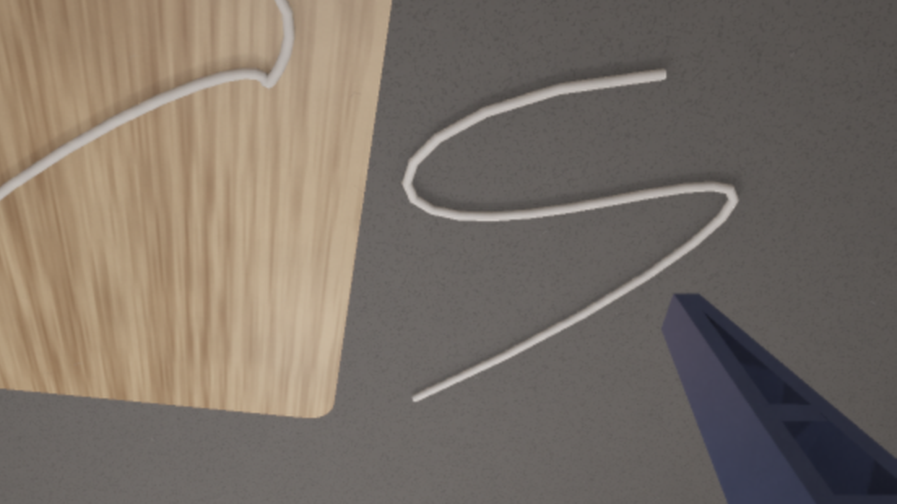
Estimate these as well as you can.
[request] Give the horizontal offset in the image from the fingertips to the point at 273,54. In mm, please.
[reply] 32 mm to the left or so.
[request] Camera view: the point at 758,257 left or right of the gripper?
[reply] Going by the photo, right.
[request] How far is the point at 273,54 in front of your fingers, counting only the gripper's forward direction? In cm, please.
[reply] The point at 273,54 is 17.1 cm ahead.
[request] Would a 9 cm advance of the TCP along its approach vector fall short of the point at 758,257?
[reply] yes
